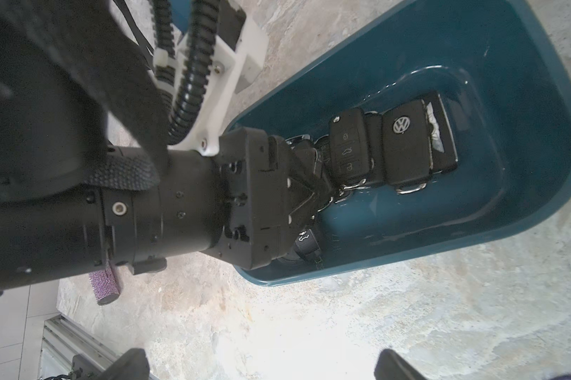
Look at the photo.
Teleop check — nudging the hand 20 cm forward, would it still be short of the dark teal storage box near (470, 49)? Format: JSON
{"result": false}
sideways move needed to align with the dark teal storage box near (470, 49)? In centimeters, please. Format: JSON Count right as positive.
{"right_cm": 16.0}
